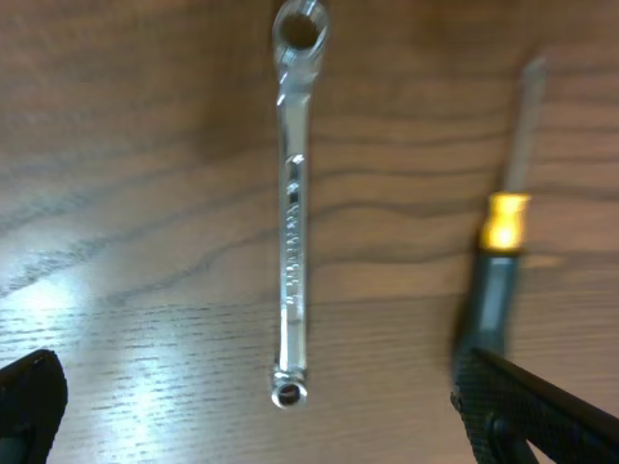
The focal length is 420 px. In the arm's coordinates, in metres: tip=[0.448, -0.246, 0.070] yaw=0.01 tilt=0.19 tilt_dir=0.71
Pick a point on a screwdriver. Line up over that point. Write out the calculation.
Screwdriver: pixel (481, 334)
Going straight down, the gripper lands at: (224, 256)
Offset right in the picture ≈ 0.111 m
Offset up in the picture ≈ -0.036 m
Picture right, in the arm's axes = (cos(yaw), sin(yaw)) = (cos(0.01), sin(0.01)) = (1.000, 0.010)
Picture up, in the arm's axes = (-sin(yaw), cos(yaw)) = (-0.010, 1.000)
Move = offset right * picture right + offset up * picture up = 0.111 * (1.000, 0.010) + (-0.036) * (-0.010, 1.000) = (0.111, -0.035) m
Goal = tip + move = (0.448, -0.246) + (0.111, -0.035) = (0.559, -0.281) m
Distance to move = sqrt(0.111^2 + (-0.035)^2) = 0.116 m
Already lined up (within 0.02 m)? 0.116 >= 0.02, so no
